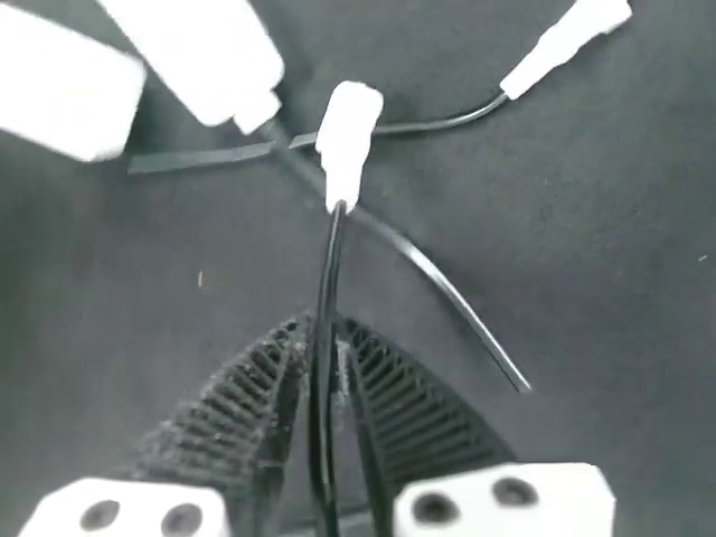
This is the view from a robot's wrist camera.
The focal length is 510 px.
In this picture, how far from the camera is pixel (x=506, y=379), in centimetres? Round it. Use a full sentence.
The distance between the lens and pixel (x=506, y=379) is 21cm.
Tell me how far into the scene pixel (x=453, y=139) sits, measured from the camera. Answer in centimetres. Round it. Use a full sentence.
In this image, the depth of pixel (x=453, y=139) is roughly 18cm.
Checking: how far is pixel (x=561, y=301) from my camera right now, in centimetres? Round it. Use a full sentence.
Along the camera's viewing axis, pixel (x=561, y=301) is 20cm out.
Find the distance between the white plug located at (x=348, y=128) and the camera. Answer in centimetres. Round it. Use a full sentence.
Seen from the camera, the white plug located at (x=348, y=128) lies at a depth of 16cm.
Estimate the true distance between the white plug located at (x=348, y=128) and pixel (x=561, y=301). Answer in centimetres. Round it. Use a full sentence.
Measured point to point, the white plug located at (x=348, y=128) and pixel (x=561, y=301) are 11cm apart.
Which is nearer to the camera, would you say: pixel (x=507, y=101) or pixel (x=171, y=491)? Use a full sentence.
Of pixel (x=507, y=101) and pixel (x=171, y=491), the camera is closer to pixel (x=171, y=491).
